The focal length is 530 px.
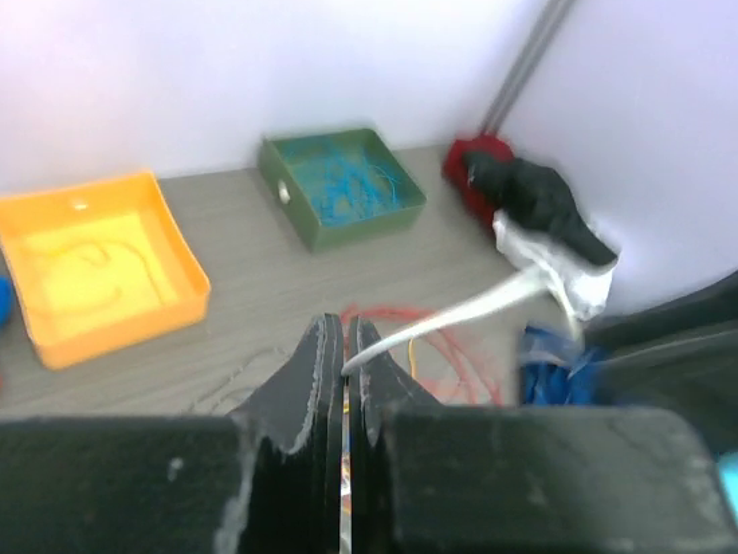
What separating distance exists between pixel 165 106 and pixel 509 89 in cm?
59.6

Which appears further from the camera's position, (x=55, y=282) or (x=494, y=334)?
(x=494, y=334)

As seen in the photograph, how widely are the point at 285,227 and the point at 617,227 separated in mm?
525

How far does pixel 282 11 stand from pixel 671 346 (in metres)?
0.597

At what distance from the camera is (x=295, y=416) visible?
0.250 feet

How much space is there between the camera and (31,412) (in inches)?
20.15

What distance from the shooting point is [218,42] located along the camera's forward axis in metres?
0.624

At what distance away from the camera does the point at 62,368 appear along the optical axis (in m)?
0.545

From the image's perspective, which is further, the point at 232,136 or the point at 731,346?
the point at 232,136

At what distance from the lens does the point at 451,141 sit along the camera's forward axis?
1.015 metres

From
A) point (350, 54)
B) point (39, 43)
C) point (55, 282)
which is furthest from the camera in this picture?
point (350, 54)

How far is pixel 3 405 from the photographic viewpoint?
50.7 centimetres

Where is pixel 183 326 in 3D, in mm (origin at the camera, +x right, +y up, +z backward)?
(-218, -58, -612)

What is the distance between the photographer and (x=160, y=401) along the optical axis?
0.556 metres

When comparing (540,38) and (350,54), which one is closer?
(350,54)

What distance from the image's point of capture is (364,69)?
2.520 ft

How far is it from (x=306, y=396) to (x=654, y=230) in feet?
2.754

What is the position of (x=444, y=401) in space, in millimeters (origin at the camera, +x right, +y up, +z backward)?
(93, -154, -658)

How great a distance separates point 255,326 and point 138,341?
0.134 meters

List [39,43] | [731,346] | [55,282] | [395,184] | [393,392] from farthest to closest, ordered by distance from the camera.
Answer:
[395,184] → [55,282] → [39,43] → [731,346] → [393,392]

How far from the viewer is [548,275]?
81.1 cm

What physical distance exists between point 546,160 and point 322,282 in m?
0.481

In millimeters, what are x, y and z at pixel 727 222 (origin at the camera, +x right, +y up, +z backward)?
(480, 74, -708)
